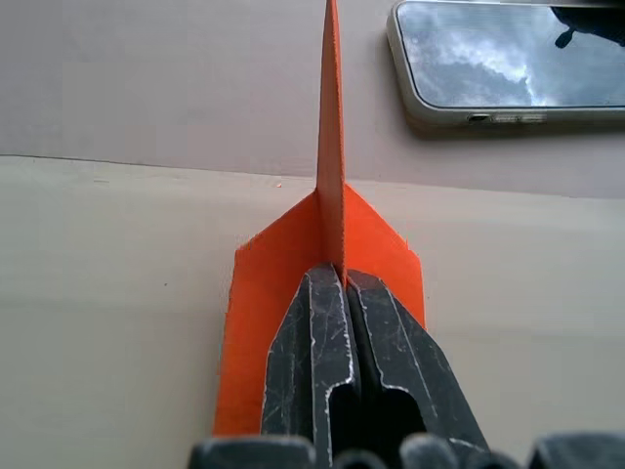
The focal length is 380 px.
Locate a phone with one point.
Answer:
[508, 61]

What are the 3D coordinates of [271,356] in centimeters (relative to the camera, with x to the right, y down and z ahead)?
(-0.7, 2.1, 6.4)

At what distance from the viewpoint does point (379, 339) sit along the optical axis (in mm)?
65

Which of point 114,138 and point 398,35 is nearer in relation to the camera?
point 114,138

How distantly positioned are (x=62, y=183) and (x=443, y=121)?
16.1 cm

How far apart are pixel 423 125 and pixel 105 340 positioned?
156 mm

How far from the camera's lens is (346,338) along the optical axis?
2.51 inches

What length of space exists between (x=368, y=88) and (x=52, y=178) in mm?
143

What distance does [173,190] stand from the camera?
14.5cm

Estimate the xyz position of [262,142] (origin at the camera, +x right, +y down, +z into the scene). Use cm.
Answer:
(-2.1, -3.7, 15.8)

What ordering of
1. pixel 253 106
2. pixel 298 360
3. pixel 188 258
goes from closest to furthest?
pixel 298 360, pixel 188 258, pixel 253 106

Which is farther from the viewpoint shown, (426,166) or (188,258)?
(426,166)

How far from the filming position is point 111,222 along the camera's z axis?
137mm

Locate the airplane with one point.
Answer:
[331, 209]

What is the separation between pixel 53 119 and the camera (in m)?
0.152

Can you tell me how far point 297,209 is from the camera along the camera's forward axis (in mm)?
136

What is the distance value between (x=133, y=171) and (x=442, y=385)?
13.4 centimetres

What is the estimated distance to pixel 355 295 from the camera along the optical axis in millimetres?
75

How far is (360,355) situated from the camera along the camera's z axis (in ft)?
0.207
